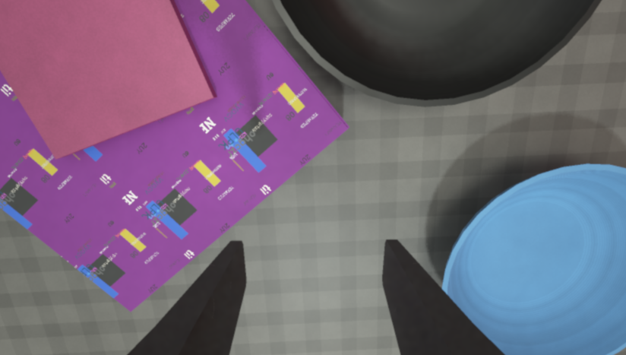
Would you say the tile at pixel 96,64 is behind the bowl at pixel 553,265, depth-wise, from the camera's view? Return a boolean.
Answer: false
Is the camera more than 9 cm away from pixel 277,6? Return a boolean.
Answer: true
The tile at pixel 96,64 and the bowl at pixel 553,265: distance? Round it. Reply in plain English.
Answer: It comes to 28 cm.
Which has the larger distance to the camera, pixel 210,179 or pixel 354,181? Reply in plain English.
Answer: Farther: pixel 354,181
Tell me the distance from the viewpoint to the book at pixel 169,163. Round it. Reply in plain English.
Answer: Looks like 15 cm.
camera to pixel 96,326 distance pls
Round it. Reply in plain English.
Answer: Around 22 cm.
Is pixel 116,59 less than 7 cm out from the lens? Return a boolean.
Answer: false
